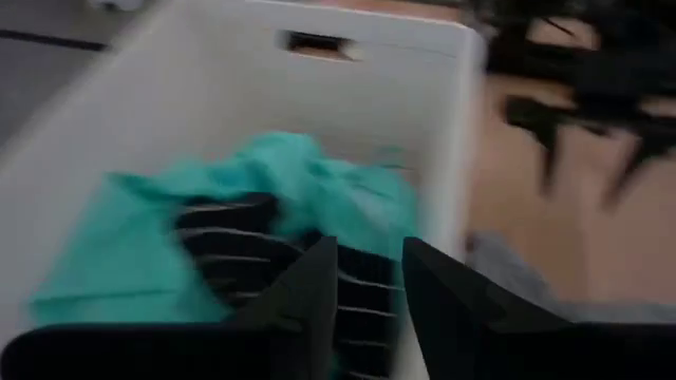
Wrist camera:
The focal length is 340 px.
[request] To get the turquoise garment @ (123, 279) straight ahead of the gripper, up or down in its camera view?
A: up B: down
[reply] B
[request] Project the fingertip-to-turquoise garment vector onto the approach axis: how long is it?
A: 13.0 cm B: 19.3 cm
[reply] A
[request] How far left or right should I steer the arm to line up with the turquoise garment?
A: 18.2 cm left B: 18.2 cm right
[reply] A
